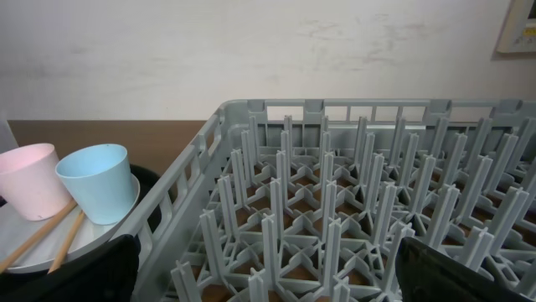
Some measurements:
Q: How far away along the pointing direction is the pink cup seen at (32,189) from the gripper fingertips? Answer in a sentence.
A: The approach depth from the fingertips to the pink cup seen at (32,189) is about 0.206 m.
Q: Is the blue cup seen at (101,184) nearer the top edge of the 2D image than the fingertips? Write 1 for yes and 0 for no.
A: 1.
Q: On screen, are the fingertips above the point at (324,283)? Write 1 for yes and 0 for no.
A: 1.
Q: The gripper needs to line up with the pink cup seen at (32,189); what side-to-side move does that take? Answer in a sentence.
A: Lining my fingers up with the pink cup seen at (32,189) takes a sideways move of 0.287 m left.
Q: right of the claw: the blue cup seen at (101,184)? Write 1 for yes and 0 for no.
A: 0
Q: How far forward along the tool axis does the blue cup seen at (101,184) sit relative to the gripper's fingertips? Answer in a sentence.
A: Along where the gripper points, the separation between its tips and the blue cup seen at (101,184) is 0.190 m.
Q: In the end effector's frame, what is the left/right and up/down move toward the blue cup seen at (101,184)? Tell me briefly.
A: The gripper should go 0.188 m left and 0.093 m down.
